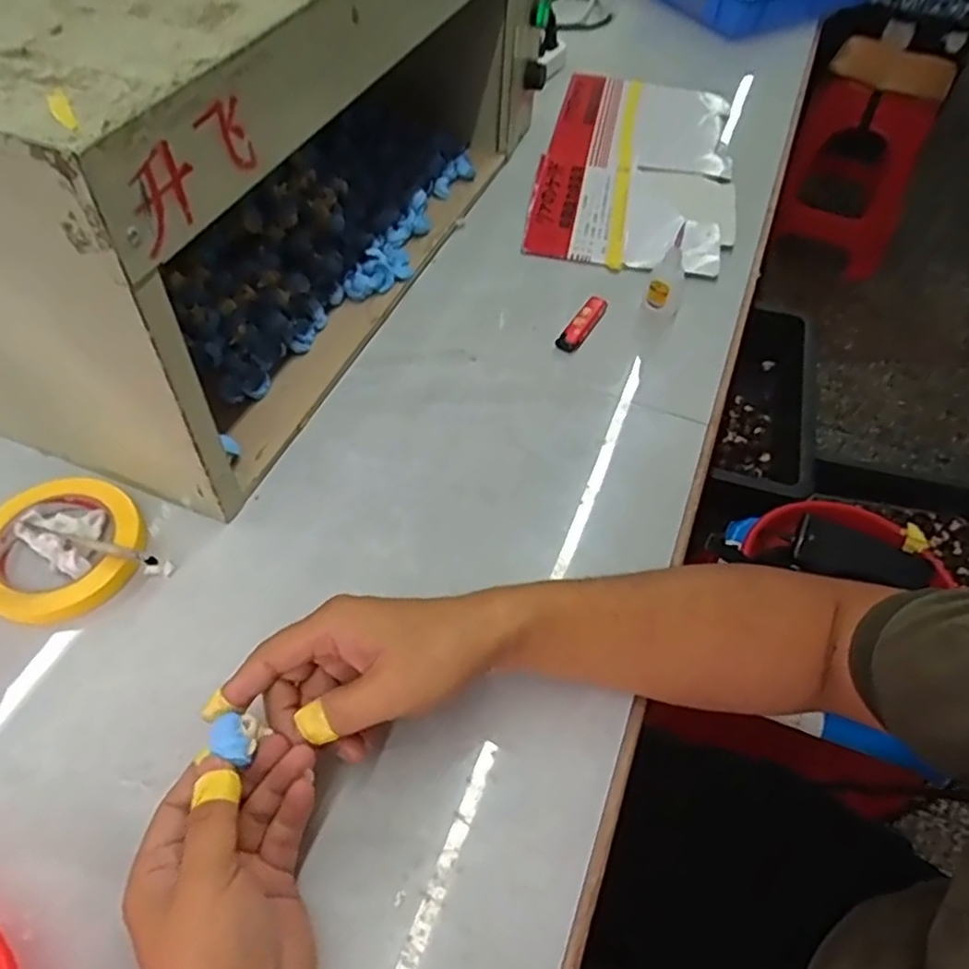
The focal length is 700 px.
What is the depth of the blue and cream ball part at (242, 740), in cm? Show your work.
Endpoints: (210, 726), (258, 746)
Real size ≈ 2.7 cm
Size in pixels = √((258 - 210)² + (746 - 726)²) = 52 px
Depth = focal length × real size / size in pixels = 700 × 2.7 / 52 = 36.3 cm
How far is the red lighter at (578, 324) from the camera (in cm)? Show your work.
Endpoints: (603, 298), (562, 351)
Real size ≈ 6.3 cm
Size in pixels = √((603 - 562)² + (351 - 298)²) = 67 px
Depth = focal length × real size / size in pixels = 700 × 6.3 / 67 = 65.8 cm
